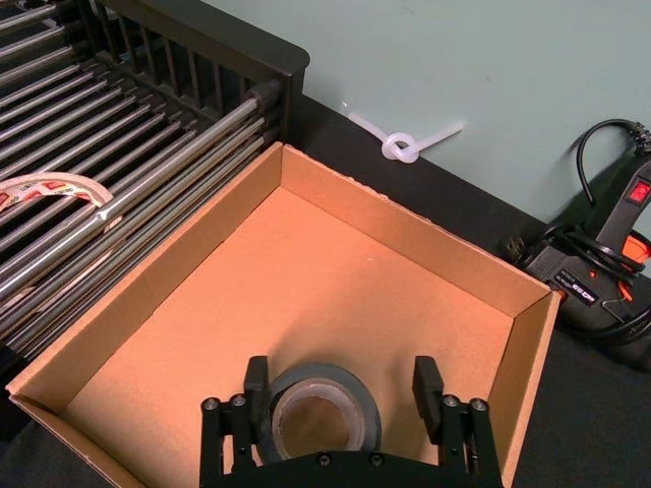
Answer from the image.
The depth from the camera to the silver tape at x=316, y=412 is 21.2 cm.
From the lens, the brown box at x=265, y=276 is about 25.4 cm away.
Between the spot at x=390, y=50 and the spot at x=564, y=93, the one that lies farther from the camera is the spot at x=390, y=50.
